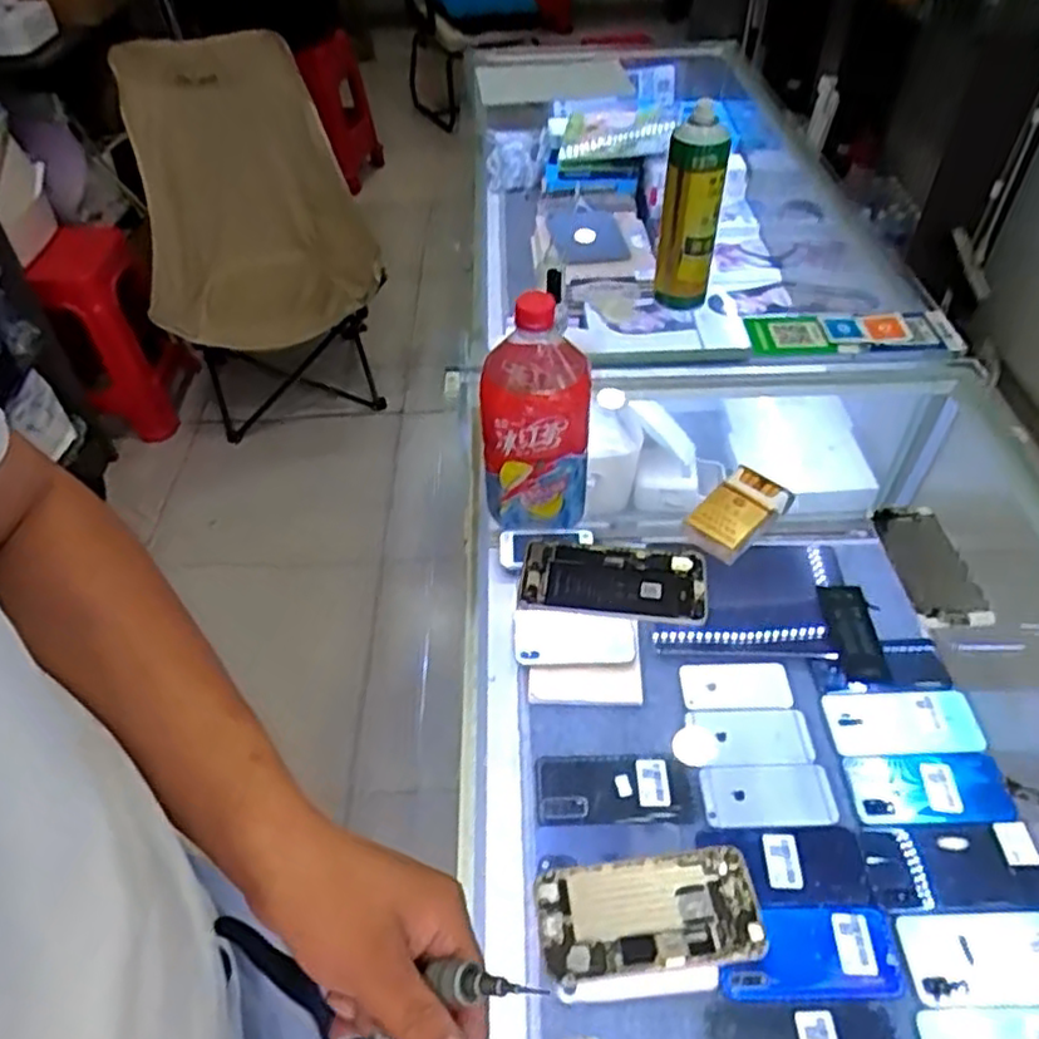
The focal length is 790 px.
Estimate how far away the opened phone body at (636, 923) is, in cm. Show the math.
Edges: (539, 941), (760, 911)
Real size parallel to the image plane ≈ 14.0 cm
Apparent size = sqrt((760 - 539)^2 + (941 - 911)^2) = 223 px
Distance from the camera = focal length * real size / apparent size = 790 * 14.0 / 223 = 49.6 cm
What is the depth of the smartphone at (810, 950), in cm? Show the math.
Edges: (721, 970), (902, 970)
Real size parallel to the image plane ≈ 16.5 cm
Apparent size = 902 - 721 = 181 px
Distance from the camera = focal length * real size / apparent size = 790 * 16.5 / 181 = 72.0 cm
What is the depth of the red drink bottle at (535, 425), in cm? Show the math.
Edges: (535, 289), (535, 530)
Real size parallel to the image plane ≈ 20.3 cm
Apparent size = 530 - 289 = 241 px
Distance from the camera = focal length * real size / apparent size = 790 * 20.3 / 241 = 66.5 cm
